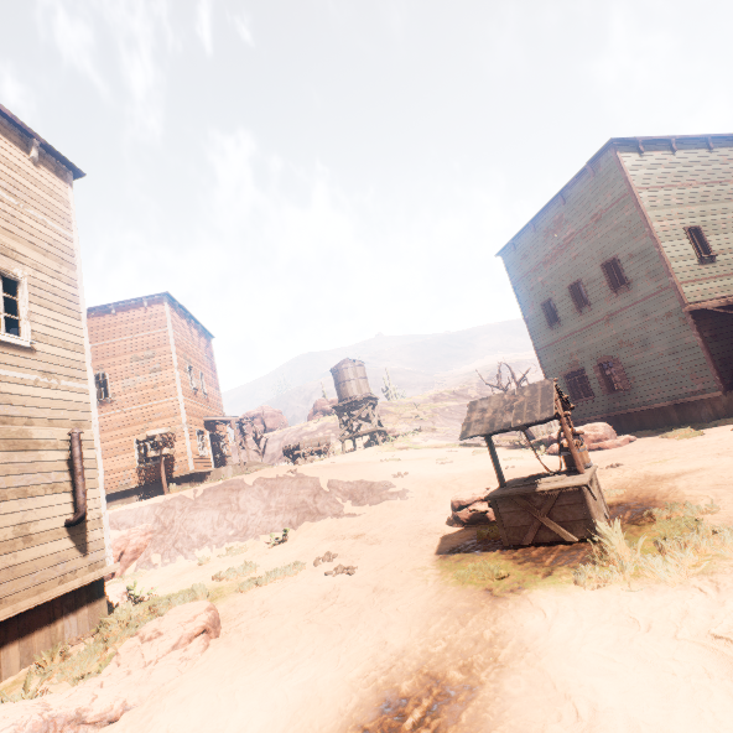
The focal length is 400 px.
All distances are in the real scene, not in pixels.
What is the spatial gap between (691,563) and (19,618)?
9712mm

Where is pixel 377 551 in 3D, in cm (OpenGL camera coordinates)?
(21, -380, -811)

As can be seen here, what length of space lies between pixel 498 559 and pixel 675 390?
13.5m

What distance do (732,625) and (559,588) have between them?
1.58 m

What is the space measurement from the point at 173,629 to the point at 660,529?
6.70m

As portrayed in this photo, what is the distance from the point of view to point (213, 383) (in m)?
28.3

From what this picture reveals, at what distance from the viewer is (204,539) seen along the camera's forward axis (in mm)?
13433

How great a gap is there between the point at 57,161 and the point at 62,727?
12021 millimetres

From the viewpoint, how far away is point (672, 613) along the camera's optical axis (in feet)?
11.2

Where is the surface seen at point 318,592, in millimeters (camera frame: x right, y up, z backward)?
(-784, -3709, -6481)

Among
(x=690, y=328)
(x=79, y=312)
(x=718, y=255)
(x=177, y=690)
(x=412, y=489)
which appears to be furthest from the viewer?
(x=718, y=255)

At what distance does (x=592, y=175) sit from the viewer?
16554mm

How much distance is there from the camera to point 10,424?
282 inches

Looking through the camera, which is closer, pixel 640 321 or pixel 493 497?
pixel 493 497

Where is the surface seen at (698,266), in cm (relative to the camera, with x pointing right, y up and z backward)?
(1236, 369, -1487)

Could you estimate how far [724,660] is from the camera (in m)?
2.74

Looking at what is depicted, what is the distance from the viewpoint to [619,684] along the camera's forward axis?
2.77m

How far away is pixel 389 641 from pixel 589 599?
2085mm

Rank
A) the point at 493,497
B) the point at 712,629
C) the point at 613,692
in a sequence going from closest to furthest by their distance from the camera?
the point at 613,692 → the point at 712,629 → the point at 493,497

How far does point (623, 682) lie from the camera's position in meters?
2.77

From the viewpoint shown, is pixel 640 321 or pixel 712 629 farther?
pixel 640 321

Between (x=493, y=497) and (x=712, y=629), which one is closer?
(x=712, y=629)

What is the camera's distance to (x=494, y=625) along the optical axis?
13.0 feet
